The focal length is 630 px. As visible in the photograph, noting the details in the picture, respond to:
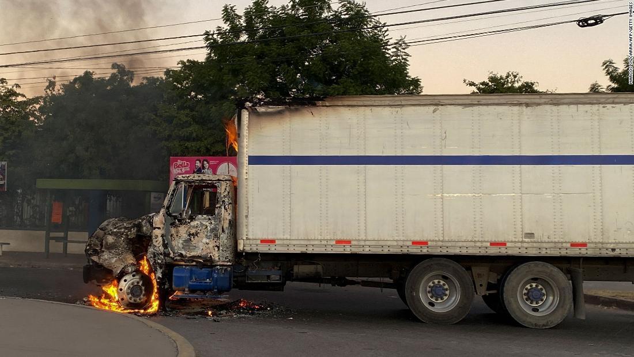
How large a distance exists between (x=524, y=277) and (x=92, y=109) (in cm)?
2445

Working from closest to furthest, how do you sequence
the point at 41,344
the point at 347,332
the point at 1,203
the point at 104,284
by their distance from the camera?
the point at 41,344
the point at 347,332
the point at 104,284
the point at 1,203

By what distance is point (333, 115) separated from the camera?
1088cm

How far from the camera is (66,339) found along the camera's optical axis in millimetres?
7852

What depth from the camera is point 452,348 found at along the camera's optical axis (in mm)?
8750

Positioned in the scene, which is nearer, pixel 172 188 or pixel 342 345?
pixel 342 345

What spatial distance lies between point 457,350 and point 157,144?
21.6 metres

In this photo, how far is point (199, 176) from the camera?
37.4ft

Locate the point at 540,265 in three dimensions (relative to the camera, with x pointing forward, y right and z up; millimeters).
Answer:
(10586, 3754, -1459)

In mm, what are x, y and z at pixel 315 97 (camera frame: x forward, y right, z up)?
(10812, -25, 1382)

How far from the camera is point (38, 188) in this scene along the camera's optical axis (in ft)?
79.5

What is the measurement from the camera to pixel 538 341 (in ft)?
30.9

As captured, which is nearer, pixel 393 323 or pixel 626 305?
pixel 393 323

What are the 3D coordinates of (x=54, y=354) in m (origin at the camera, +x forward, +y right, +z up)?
(7.07, -2.94, -1.97)

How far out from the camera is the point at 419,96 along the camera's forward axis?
35.2ft

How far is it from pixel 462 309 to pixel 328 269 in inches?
93.7

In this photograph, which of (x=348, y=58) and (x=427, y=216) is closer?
(x=427, y=216)

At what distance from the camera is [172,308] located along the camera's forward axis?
11.7m

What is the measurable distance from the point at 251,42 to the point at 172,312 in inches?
436

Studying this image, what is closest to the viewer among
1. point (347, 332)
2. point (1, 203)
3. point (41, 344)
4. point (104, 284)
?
point (41, 344)

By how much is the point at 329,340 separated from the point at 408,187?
2.97 m

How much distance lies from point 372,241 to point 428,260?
3.43ft

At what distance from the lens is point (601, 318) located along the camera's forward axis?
1188 cm
